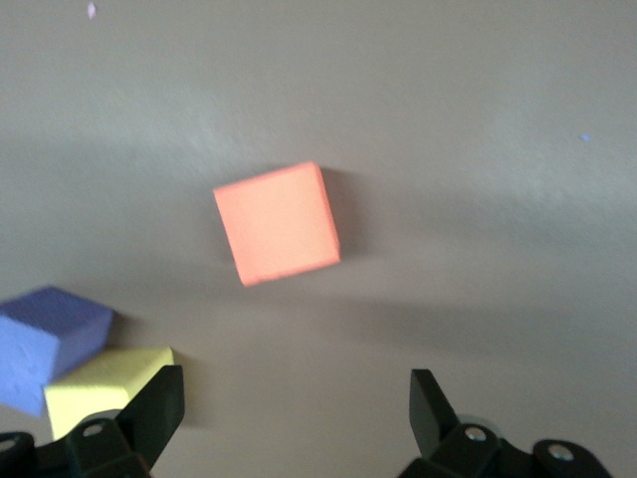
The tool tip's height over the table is 5.2 in.
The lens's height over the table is 11.1 in.
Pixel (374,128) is 0.0 in above the table.
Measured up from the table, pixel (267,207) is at 2.3 in.
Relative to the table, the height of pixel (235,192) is 2.2 in.
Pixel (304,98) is 0.0 in above the table.
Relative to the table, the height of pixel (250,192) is 2.2 in.
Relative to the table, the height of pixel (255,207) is 2.2 in.
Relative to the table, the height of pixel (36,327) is 2.2 in.
